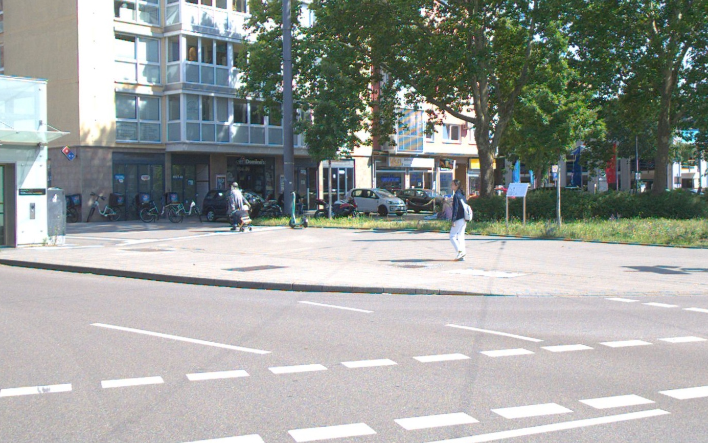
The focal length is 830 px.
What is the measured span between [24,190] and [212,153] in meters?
21.3

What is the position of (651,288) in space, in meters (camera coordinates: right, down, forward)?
(4.69, 1.00, 12.85)

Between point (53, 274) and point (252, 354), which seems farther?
point (53, 274)

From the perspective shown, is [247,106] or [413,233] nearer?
[413,233]

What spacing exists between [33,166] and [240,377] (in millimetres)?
17589

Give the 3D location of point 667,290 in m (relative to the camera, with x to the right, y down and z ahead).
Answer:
(4.85, 1.02, 12.60)

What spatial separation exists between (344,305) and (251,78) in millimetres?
25151

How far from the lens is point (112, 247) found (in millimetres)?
21924

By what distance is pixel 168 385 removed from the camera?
640 centimetres

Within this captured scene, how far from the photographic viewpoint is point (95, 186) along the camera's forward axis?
38198 millimetres

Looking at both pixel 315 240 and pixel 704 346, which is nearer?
pixel 704 346

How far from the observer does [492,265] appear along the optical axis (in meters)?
16.1

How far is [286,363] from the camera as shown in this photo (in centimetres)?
723

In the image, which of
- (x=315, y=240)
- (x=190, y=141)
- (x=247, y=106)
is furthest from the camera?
(x=247, y=106)

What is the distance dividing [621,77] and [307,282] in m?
30.3

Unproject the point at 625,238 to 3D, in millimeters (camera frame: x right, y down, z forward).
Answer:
(6818, 412, 20439)

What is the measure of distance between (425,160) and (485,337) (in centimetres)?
4827

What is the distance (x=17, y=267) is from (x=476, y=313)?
10473mm

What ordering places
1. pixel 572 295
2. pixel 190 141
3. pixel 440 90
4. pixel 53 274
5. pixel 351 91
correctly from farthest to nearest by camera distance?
1. pixel 190 141
2. pixel 440 90
3. pixel 351 91
4. pixel 53 274
5. pixel 572 295

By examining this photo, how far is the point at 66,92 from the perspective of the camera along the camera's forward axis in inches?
1500

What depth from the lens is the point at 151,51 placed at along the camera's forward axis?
40.4 m

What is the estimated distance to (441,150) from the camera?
58.4 meters

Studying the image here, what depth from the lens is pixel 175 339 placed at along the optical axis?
8.38 m
